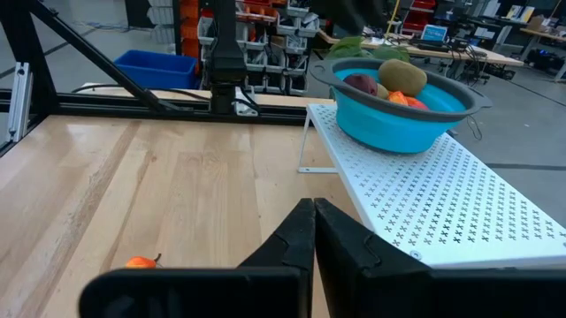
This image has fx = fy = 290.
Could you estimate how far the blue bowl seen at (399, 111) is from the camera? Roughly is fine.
Roughly 31 centimeters from the viewpoint.
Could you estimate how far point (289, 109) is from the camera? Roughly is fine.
Roughly 74 centimeters from the viewpoint.
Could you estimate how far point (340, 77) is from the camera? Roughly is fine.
Roughly 42 centimeters from the viewpoint.
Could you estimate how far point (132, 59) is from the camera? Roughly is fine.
Roughly 228 centimeters from the viewpoint.
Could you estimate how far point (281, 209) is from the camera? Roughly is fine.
Roughly 46 centimeters from the viewpoint.
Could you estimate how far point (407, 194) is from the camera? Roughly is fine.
Roughly 32 centimeters from the viewpoint.
